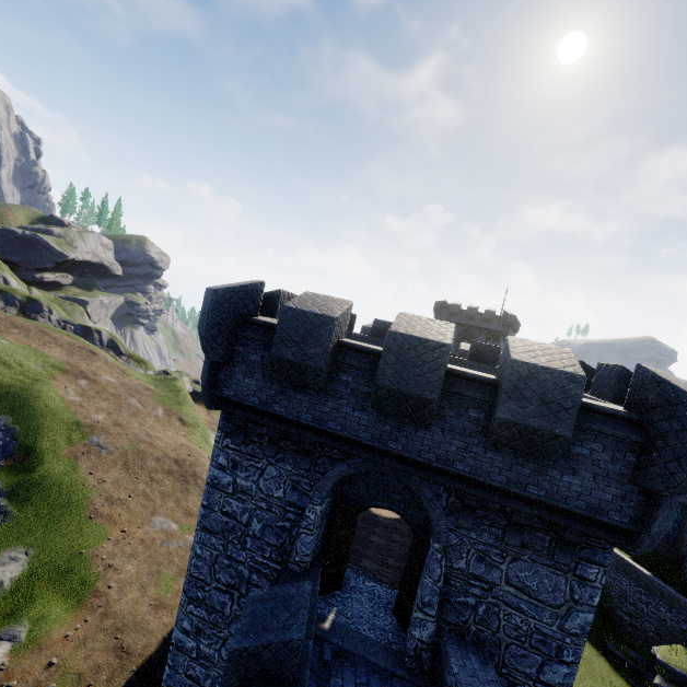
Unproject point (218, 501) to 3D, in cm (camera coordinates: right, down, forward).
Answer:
(-348, 442, 974)

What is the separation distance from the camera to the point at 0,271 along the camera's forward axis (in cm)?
5565

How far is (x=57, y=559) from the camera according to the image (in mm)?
20418

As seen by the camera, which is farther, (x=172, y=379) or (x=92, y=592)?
(x=172, y=379)

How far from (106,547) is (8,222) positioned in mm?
74827

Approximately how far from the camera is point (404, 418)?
7905 millimetres

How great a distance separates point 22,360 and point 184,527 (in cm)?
2451

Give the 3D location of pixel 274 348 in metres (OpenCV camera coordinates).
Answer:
(-1.62, 0.13, 8.20)

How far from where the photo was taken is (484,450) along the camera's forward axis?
24.4 ft

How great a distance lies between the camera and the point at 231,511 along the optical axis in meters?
9.63

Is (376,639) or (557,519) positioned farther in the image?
(376,639)

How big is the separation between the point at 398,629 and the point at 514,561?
149 inches

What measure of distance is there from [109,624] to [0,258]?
229 ft

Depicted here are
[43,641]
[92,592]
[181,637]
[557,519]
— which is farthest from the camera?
[92,592]

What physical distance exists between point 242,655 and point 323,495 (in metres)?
3.43

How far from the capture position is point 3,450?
26.2 metres

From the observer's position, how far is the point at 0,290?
158ft

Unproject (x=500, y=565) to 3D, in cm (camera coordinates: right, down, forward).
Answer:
(351, 496, 778)

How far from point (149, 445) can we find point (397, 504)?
29467mm

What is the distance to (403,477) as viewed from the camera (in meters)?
8.30

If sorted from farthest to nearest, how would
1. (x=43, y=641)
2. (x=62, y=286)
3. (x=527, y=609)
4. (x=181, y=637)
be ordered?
(x=62, y=286) → (x=43, y=641) → (x=181, y=637) → (x=527, y=609)

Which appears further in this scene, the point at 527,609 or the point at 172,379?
the point at 172,379

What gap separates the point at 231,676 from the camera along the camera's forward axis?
6087mm
